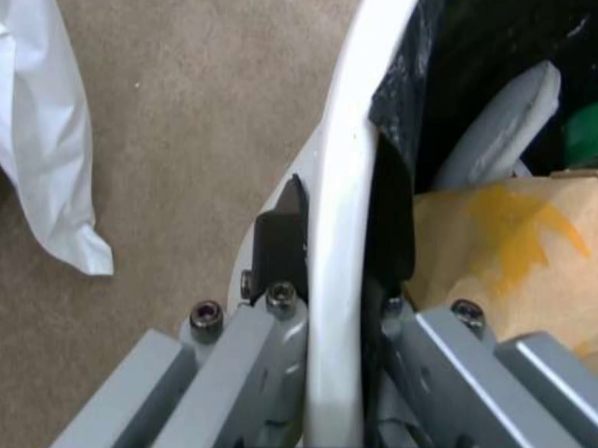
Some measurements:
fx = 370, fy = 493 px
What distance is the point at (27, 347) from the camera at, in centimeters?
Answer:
37
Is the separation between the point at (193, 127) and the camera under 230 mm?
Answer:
No
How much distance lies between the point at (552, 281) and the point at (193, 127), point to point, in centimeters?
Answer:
47
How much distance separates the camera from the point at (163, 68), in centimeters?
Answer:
54
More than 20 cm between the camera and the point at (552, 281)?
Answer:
No
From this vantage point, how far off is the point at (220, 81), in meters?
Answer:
0.57
